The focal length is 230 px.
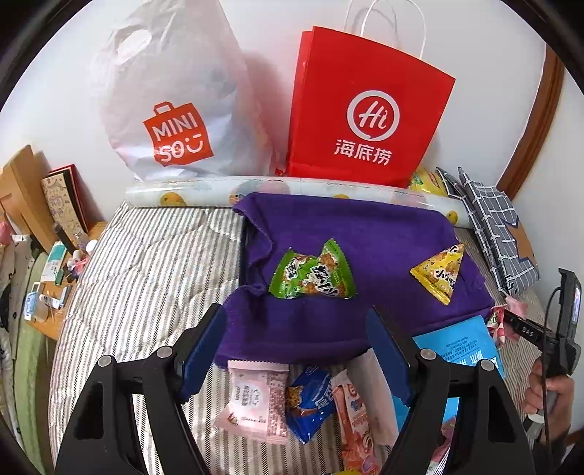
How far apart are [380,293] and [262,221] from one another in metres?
0.17

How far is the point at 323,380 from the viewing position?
0.547ft

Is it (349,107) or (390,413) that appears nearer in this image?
(390,413)

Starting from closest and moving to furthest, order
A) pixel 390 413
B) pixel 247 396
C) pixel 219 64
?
pixel 390 413, pixel 247 396, pixel 219 64

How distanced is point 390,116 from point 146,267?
0.40 meters

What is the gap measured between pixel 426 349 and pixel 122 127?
1.310 ft

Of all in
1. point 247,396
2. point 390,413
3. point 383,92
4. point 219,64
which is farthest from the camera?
point 383,92

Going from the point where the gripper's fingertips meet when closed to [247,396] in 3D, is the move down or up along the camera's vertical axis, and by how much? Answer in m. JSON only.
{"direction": "down", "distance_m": 0.078}

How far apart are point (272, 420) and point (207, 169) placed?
0.31 meters

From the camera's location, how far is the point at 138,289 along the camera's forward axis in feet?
0.69

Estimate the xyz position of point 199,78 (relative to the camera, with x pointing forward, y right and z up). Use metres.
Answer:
(0.185, -0.112, 0.197)

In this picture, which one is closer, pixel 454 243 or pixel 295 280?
pixel 295 280

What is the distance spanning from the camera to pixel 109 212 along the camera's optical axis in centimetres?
47.9

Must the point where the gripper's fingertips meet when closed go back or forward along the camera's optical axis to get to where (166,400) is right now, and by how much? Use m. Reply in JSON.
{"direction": "back", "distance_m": 0.083}

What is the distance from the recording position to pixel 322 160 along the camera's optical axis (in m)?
0.34

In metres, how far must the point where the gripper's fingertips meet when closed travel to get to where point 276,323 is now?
0.09

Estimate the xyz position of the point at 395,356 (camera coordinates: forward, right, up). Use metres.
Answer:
(0.073, 0.037, -0.041)

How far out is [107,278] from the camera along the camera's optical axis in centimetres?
20.6

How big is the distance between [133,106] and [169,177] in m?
0.13

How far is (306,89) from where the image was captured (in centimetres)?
25.1

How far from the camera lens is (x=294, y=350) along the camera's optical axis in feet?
0.54

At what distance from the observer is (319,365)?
0.18 meters

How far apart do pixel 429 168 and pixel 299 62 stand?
1.302 feet

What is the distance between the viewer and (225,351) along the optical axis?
16.3 cm

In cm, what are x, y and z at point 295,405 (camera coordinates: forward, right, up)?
(15.3, -0.1, -12.9)

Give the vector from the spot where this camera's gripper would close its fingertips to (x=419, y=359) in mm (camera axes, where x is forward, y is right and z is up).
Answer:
(-65, 45, -5)

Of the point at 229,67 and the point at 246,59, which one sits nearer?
the point at 229,67
